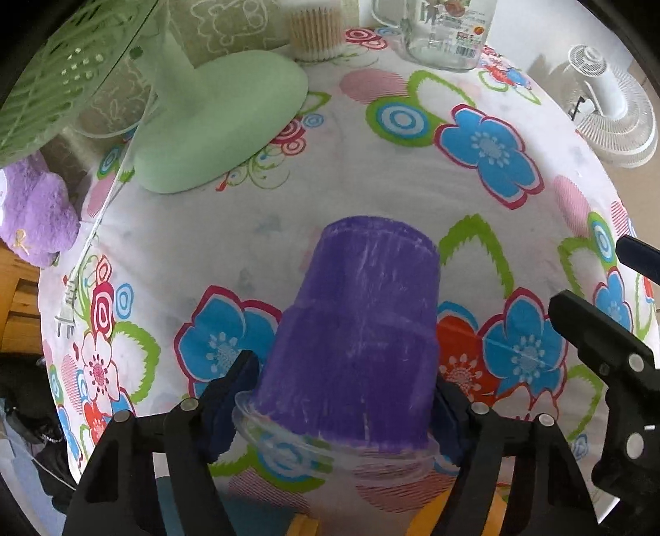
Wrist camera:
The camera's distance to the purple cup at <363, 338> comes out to 67mm.
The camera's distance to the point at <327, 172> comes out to 142mm.
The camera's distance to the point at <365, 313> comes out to 71mm.
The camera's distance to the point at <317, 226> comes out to 136mm.
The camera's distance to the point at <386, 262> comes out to 78mm.
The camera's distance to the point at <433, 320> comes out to 80mm.
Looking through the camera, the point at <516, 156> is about 132mm away.
